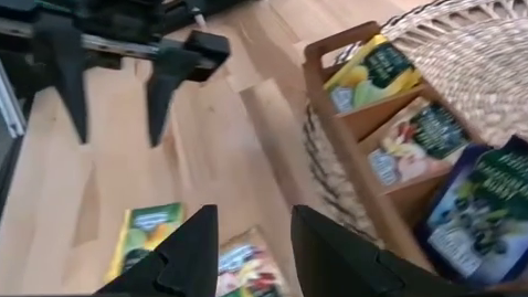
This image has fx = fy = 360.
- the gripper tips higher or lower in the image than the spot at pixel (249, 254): Higher.
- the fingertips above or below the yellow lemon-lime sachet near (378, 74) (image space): Below.
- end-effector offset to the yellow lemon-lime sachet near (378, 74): 0.11 m right, 0.02 m up, 0.21 m forward.
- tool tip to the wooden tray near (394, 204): 0.16 m.
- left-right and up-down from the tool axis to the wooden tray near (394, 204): 0.10 m right, 0.05 m down.
